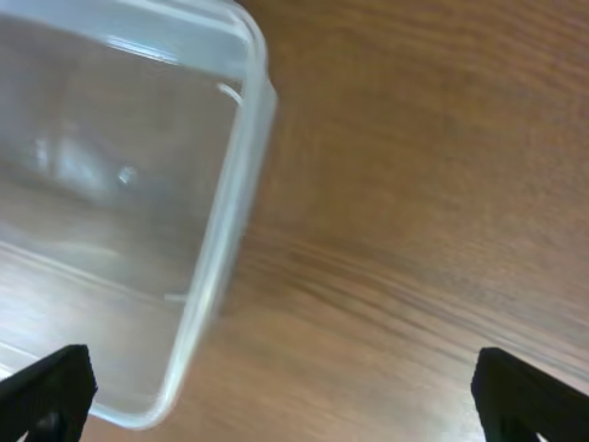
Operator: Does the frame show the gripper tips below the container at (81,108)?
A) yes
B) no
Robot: A
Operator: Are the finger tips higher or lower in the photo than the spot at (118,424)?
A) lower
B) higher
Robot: B
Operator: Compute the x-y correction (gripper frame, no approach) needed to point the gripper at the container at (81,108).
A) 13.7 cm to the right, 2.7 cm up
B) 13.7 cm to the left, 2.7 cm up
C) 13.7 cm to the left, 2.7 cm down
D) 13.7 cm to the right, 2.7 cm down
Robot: B
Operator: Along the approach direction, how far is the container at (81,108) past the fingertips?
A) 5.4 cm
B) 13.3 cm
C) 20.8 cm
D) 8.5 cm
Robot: C
